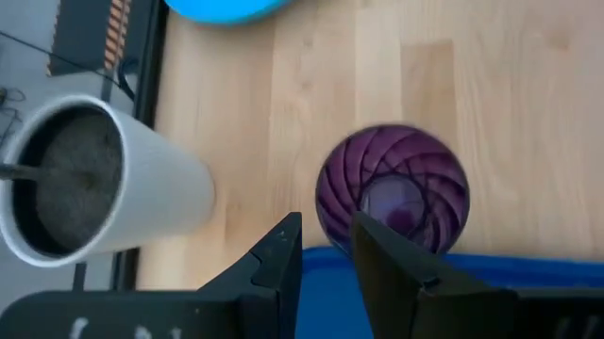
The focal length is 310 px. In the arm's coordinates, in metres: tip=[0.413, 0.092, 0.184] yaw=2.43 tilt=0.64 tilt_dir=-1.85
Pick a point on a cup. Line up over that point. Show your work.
Cup: pixel (392, 200)
Spot straight below the gripper: (375, 234)
Gap right in the image ≈ 0.019 m
Gap up in the image ≈ 0.016 m
Image right, in the arm's axes = (cos(yaw), sin(yaw)) = (cos(2.43), sin(2.43)) = (-0.757, 0.653)
Image up, in the arm's axes = (-sin(yaw), cos(yaw)) = (-0.653, -0.757)
Move = gap right × image right + gap up × image up = 0.019 × (-0.757, 0.653) + 0.016 × (-0.653, -0.757) = (-0.025, 0.000) m
Goal = tip + move = (0.413, 0.092) + (-0.025, 0.000) = (0.388, 0.092) m
Distance to move = √((-0.025)² + 0.000²) = 0.025 m
Lined up before moving (within 0.02 m)? 0.025 ≥ 0.02, so no
